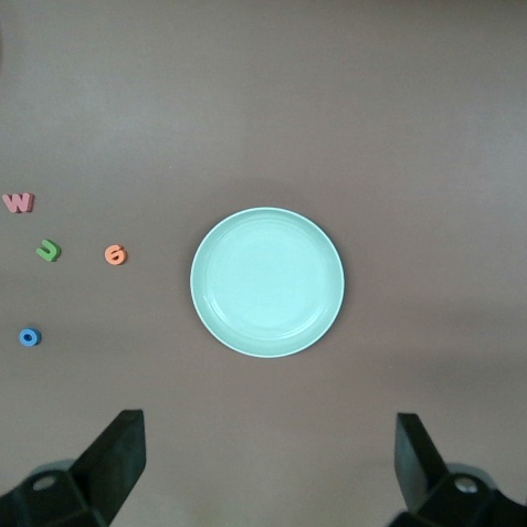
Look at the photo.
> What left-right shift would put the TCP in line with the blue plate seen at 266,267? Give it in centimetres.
Left 3 cm.
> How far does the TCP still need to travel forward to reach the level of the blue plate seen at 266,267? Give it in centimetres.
41 cm.
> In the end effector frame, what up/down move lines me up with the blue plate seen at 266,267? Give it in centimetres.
Up 1 cm.
